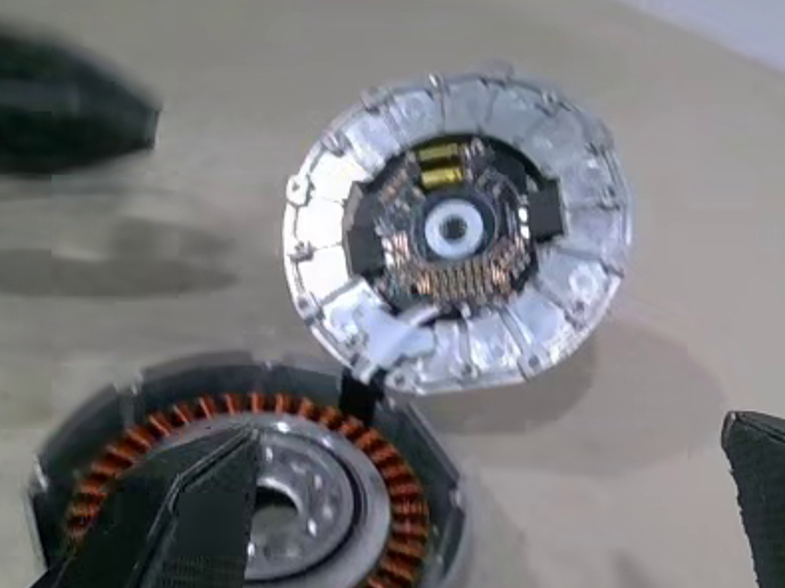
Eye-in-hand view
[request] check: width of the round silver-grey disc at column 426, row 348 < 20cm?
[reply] Yes.
